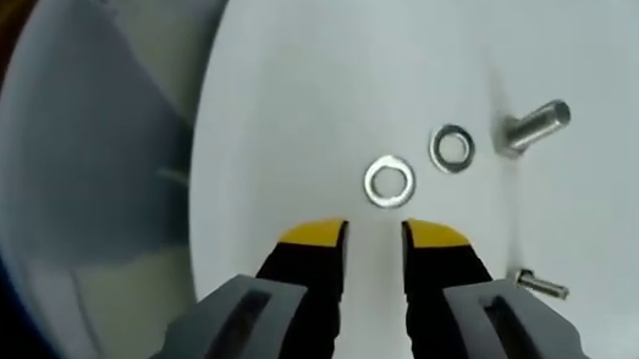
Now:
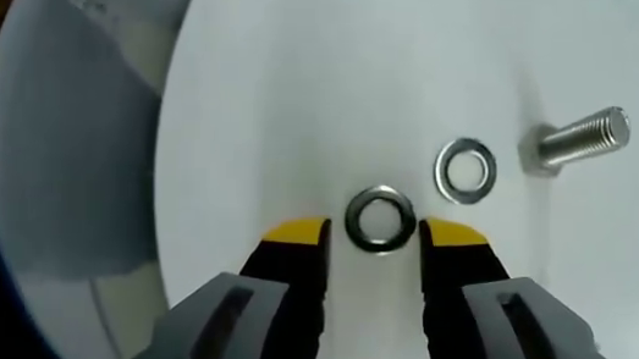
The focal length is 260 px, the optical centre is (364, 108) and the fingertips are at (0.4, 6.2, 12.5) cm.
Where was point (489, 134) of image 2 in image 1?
[468, 122]
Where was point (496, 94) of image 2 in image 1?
[474, 93]
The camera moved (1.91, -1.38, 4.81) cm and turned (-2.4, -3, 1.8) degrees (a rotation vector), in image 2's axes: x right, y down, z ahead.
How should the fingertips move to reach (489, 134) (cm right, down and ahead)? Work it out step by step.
Same point in image 1: (468, 122)
Lens distortion: too large to triangulate
Estimated depth ~ 13.1 cm
Right of the camera ~ 6.9 cm
Down from the camera ~ 1.4 cm
From the fingertips = (right, down, depth) - fingertips = (6.9, 1.4, 13.1) - (0.4, 6.2, 12.5) = (6.5, -4.8, 0.6) cm
Would closing now pinch that exact spot? no
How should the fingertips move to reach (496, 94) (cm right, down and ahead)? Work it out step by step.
Same point in image 1: (474, 93)
Lens distortion: significant, but it mostly cancels in the depth
Corrected for the turn = (474, 93) rotated by (2.4, 3, -1.8) degrees = (490, 78)
Disparity in y = 78 - 94 = -16 px
Pixels from centre = 78 - 108 = -30 px
Depth = (focal length * move down - pixels from centre * move ahead) / disparity = (260 * (-1.38) - (-30) * 4.81) / (-16) = (-358.8 - (-144.3)) / (-16) = -214.5 / (-16) = 13.4 cm
Right of the camera ~ 7.5 cm
Down from the camera ~ -0.8 cm
From the fingertips = (right, down, depth) - fingertips = (7.5, -0.8, 13.4) - (0.4, 6.2, 12.5) = (7.1, -7.0, 0.9) cm
Would closing now pinch that exact spot? no
